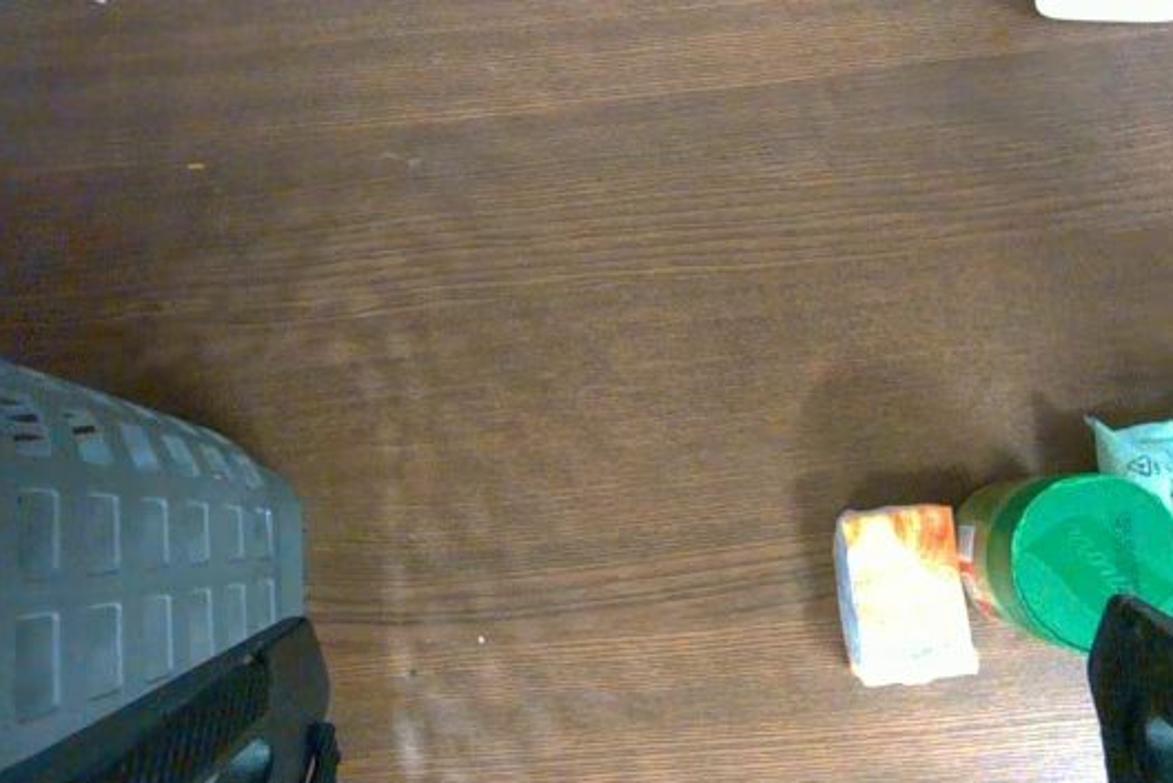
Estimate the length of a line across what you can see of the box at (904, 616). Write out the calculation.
Physical size ≈ 7.8 cm
Edge pixels: (885, 507), (917, 684)
Size in pixels = √((917 - 885)² + (684 - 507)²) = 180 px
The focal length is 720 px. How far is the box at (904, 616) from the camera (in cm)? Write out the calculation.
Distance = focal length · physical size / size in pixels = 720 · 7.8 / 180 = 31.2 cm
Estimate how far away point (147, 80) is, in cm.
42.2
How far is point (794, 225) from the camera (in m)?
0.382
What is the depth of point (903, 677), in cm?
31.4
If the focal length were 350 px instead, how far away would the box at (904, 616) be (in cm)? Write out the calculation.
Distance = focal length · physical size / size in pixels = 350 · 7.8 / 180 = 15.2 cm
